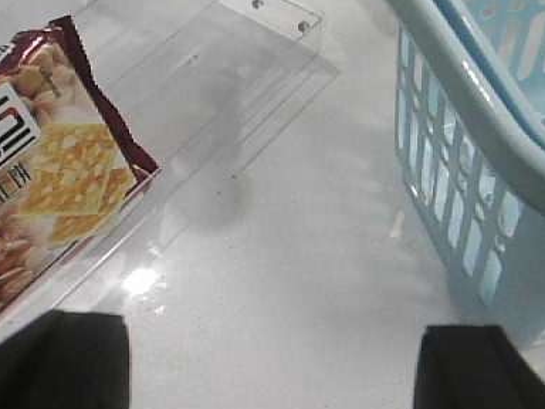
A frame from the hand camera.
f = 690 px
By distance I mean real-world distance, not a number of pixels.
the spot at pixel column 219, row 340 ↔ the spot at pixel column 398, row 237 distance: 12.7 cm.
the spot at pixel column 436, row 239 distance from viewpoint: 42.0 cm.
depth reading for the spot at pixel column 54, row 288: 41.3 cm.
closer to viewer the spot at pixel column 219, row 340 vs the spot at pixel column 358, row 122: The spot at pixel column 219, row 340.
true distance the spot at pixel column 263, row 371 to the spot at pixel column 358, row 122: 19.2 cm.
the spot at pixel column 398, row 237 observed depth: 43.3 cm.
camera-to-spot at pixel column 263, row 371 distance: 38.8 cm.
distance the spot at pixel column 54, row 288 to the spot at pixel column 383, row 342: 19.5 cm.
